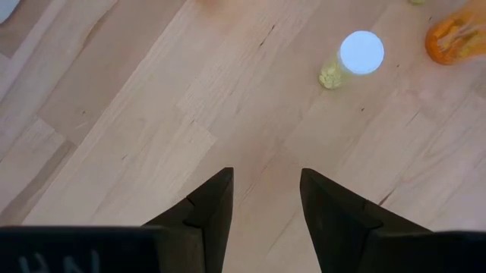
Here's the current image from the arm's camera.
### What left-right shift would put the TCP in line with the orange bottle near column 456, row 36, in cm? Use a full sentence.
The left/right gap between the gripper fingers and the orange bottle near column 456, row 36 measures 15.9 centimetres right.

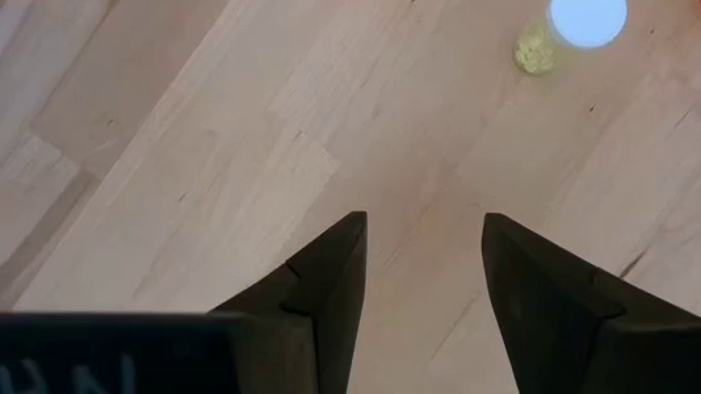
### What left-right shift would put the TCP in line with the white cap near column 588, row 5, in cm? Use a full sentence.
The left/right gap between the gripper fingers and the white cap near column 588, row 5 measures 6.0 centimetres right.

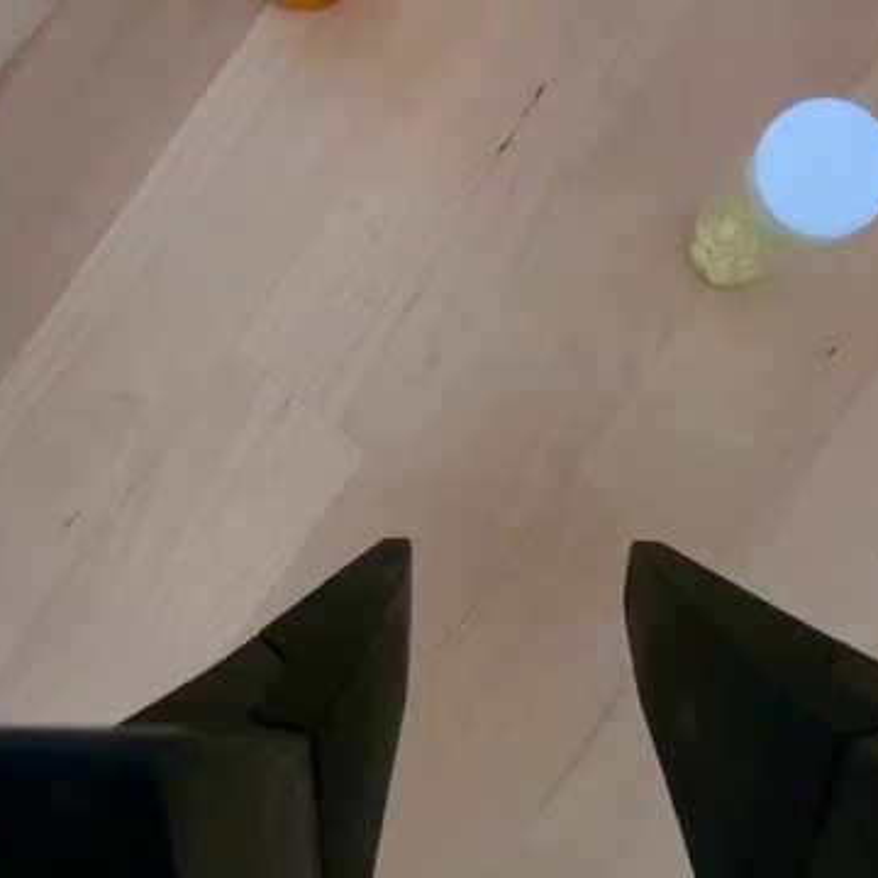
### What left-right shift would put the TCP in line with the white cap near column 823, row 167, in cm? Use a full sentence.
The left/right gap between the gripper fingers and the white cap near column 823, row 167 measures 6.0 centimetres right.

